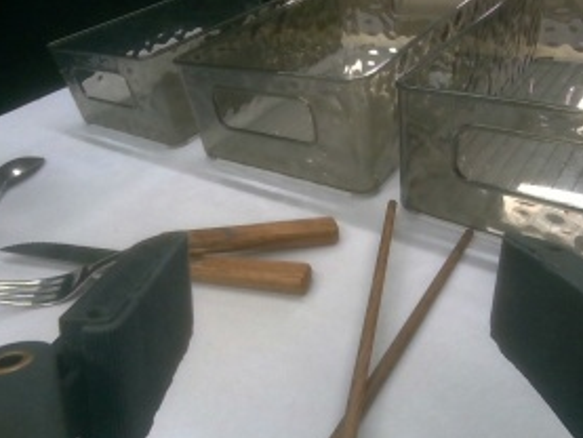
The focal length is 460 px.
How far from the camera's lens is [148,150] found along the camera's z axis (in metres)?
0.393

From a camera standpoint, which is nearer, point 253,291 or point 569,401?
point 569,401

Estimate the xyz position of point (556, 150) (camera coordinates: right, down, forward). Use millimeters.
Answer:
(113, -29, 191)

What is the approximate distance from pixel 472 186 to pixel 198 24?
0.442m

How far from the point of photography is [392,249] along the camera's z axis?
0.810 ft

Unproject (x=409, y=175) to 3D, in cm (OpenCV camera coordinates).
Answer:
(6.5, -2.4, 25.2)

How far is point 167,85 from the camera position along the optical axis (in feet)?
1.180

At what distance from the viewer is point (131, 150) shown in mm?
398

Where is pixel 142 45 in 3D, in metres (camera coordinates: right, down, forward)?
(-0.161, -0.188, 0.501)

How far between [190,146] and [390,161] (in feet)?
0.579

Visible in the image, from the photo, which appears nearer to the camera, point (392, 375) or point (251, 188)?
point (392, 375)

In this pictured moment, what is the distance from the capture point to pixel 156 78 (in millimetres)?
353

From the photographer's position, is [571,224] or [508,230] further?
[508,230]

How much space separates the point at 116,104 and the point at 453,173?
29.8 centimetres

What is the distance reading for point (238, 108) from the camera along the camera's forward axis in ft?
1.003

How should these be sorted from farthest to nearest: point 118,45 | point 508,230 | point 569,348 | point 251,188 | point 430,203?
point 118,45 → point 251,188 → point 430,203 → point 508,230 → point 569,348

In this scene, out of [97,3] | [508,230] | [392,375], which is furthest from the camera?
[97,3]

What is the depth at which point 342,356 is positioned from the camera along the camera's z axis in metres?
0.198

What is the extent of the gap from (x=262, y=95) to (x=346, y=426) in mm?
198

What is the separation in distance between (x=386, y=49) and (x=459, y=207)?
12.14 inches

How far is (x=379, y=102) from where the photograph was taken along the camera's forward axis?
25.8cm

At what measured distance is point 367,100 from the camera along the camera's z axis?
250 mm
